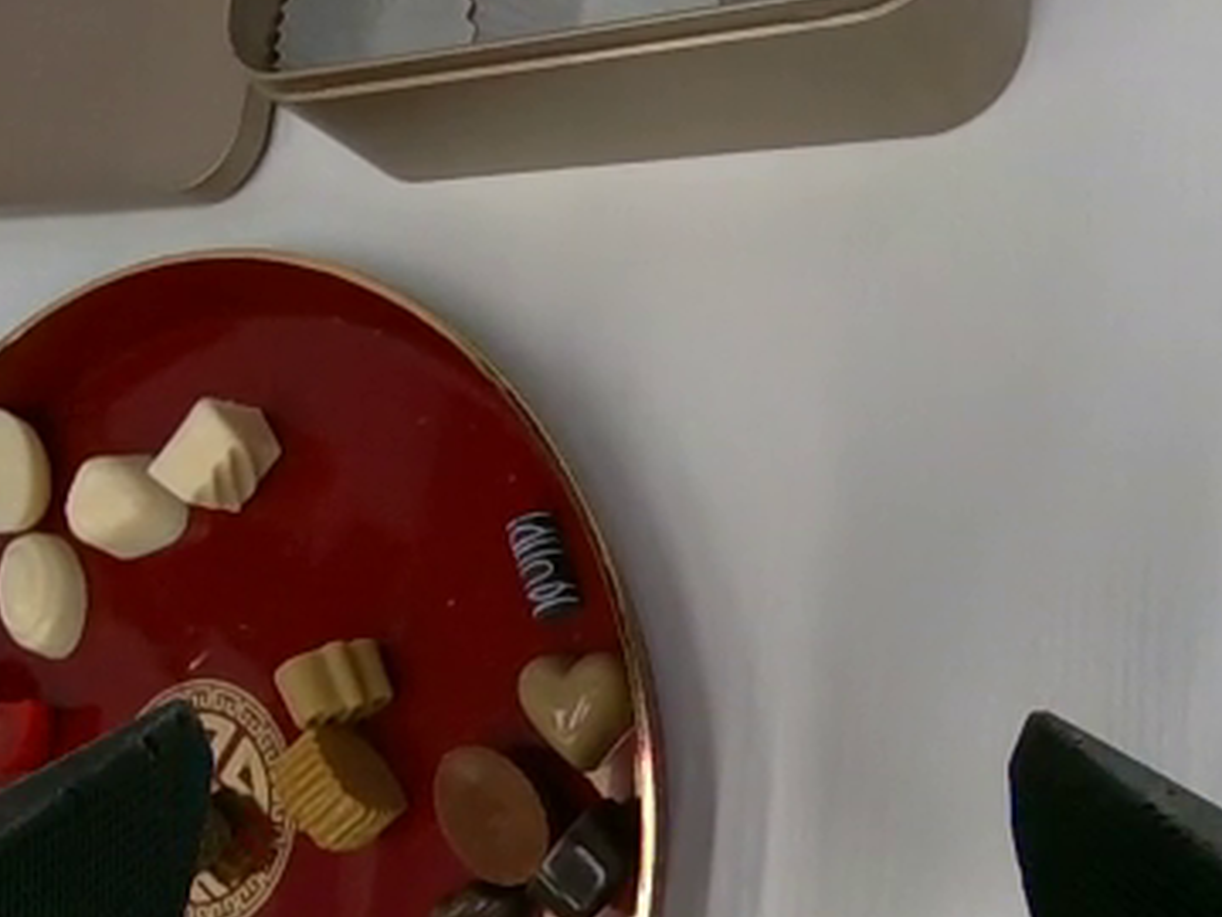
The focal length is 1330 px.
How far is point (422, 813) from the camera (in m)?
0.334
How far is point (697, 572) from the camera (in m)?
0.314
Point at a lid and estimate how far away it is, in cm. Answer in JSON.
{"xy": [56, 73], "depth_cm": 44.1}
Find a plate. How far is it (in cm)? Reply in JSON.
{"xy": [371, 534], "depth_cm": 35.4}
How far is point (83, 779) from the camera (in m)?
0.118
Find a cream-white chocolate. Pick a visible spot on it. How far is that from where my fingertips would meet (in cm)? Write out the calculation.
Where the fingertips would meet: at (604, 743), depth ≈ 14.9 cm
Cream-white chocolate: at (222, 450), depth ≈ 35.0 cm
Forward = object depth − fingertip depth = 35.0 − 14.9 = 20.1 cm
Right of the fingertips ≈ -10.5 cm
Down from the fingertips ≈ -5.3 cm
Straight-line distance = √(forward² + right² + down²) = √(20.1² + (-10.5)² + (-5.3)²) = 23.3 cm
